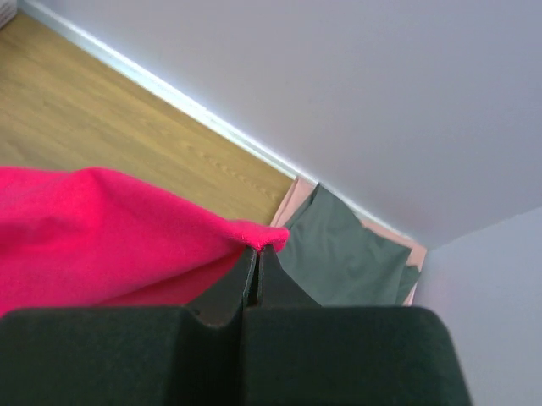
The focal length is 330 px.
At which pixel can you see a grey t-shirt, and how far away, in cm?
(339, 262), 56.9 cm

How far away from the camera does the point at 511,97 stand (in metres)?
0.397

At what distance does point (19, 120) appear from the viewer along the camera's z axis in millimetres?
566

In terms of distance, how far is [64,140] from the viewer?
575 millimetres

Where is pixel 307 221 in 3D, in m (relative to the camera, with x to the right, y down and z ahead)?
(0.060, 0.028, 0.576)

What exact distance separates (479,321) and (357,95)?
1.256 feet

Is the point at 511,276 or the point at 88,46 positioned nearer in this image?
the point at 511,276

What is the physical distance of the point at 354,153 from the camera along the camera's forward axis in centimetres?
59.3

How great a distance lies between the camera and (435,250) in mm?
689

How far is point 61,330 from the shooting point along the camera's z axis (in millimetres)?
32

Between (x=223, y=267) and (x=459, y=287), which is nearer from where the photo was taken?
(x=223, y=267)

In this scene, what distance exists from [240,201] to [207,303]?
1.805 ft

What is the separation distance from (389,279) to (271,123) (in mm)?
353

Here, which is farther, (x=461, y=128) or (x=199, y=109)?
(x=199, y=109)

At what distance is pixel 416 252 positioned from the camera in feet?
2.012

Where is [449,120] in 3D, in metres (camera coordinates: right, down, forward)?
(0.244, -0.117, 0.457)

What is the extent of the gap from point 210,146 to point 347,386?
2.145ft

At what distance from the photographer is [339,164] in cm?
63.5
